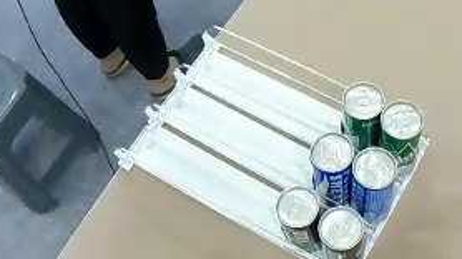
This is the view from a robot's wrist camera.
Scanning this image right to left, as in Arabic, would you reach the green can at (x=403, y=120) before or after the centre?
before
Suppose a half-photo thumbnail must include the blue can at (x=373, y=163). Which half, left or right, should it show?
right
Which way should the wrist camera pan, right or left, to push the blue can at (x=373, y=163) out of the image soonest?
left
